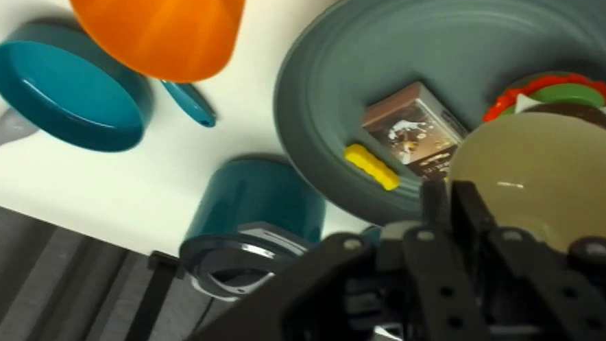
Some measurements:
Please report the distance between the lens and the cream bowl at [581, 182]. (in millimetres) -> Its depth is about 176 millimetres.
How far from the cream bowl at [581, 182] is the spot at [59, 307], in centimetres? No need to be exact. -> Around 100 centimetres.
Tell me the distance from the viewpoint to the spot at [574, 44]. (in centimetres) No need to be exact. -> About 27 centimetres from the camera.
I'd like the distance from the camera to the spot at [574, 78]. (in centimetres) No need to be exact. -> Approximately 27 centimetres.
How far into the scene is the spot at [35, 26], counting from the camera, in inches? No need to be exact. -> Somewhere near 14 inches.
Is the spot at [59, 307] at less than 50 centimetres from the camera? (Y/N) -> N
